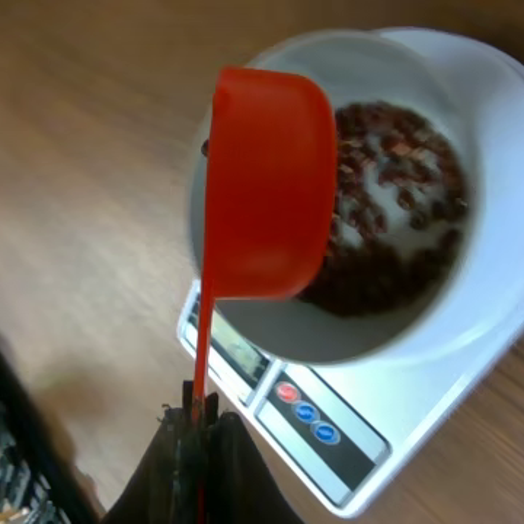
> In the camera frame, which vertical direction should the end effector take to reach the scoop at (x=271, y=131): down or up?
[A] up [B] down
[A]
> Horizontally in the image, which side of the scoop at (x=271, y=131) is the gripper on?
[A] right [B] left
[B]
> Where the scale at (x=347, y=417) currently is, that's where the scoop at (x=271, y=131) should go; what's the move in the camera's left/right, up/down and forward/back directions?
[A] right: 5.5 cm / up: 10.5 cm / forward: 13.4 cm [B] left: 5.5 cm / up: 10.5 cm / forward: 13.4 cm [C] right: 5.5 cm / down: 10.5 cm / forward: 13.4 cm [D] left: 5.5 cm / down: 10.5 cm / forward: 13.4 cm
[C]
> is the gripper left of the bowl at (x=366, y=70)?
[A] No [B] Yes
[B]
> To get the scale at (x=347, y=417) onto the bowl at (x=366, y=70), is the required image direction down or up?
[A] up [B] down
[A]
> depth check: moving the scoop at (x=271, y=131) to the bowl at (x=366, y=70), does it go closer to the camera or farther from it?
[A] farther [B] closer
[A]
